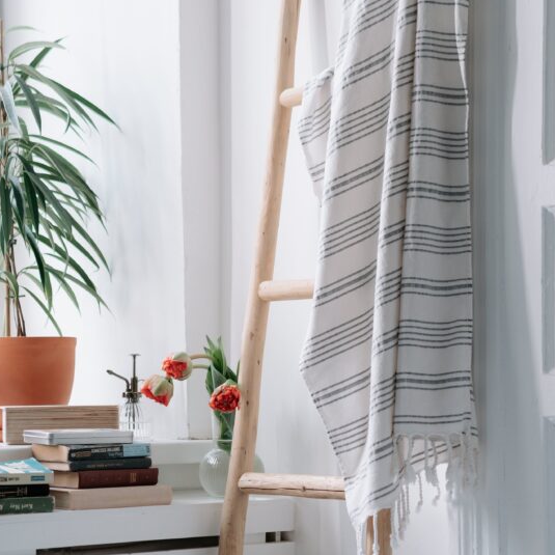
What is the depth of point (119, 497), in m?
1.91
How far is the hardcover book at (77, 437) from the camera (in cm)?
191.6
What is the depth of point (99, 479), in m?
1.92
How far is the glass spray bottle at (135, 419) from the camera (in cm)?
221.1
